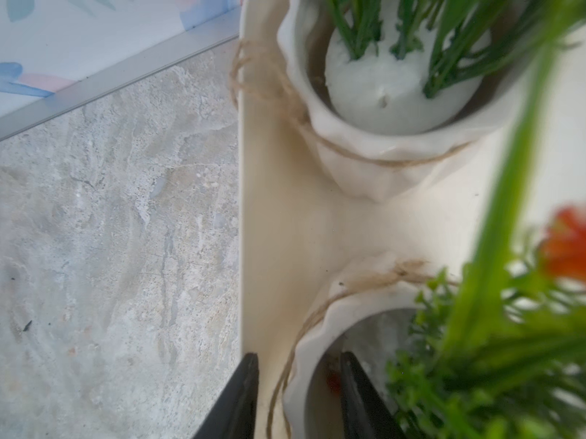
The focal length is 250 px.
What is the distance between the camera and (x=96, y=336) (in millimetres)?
213

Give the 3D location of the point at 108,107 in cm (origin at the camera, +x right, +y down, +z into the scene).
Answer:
(-16.0, -9.1, 21.8)

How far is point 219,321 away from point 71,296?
0.147 metres

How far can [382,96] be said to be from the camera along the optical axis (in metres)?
0.092

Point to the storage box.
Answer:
[274, 213]

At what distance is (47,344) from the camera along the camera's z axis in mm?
228

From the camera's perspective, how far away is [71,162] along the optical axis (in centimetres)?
22.6

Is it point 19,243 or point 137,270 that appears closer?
point 137,270

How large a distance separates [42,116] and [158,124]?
0.464 ft

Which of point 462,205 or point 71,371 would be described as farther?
point 71,371

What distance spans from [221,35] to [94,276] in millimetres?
216

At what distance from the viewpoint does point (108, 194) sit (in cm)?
21.4

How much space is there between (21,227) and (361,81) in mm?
324

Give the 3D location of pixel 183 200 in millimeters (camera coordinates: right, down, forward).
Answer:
(-85, -14, 196)

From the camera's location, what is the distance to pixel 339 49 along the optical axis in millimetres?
97

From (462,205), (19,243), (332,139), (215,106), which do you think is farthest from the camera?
(19,243)

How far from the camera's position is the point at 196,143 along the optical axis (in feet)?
0.638

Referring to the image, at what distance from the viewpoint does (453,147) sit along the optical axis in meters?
0.076
